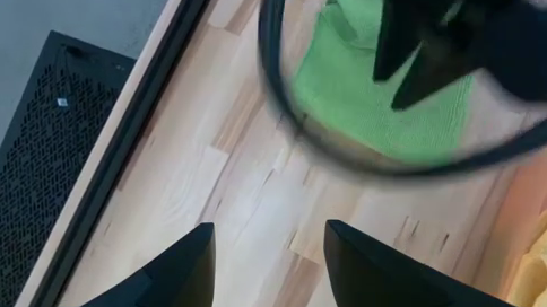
Input: Where would the green towel at 415,134 land, top or bottom, once the image is given a quarter-turn clockwise? Answer in JSON.
Output: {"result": "bottom"}
Input: Which way, left or right, should you tell someone standing behind the camera and facing the same way to turn so the green towel at 415,134 is straight ahead? Answer in JSON.
Output: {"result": "right"}
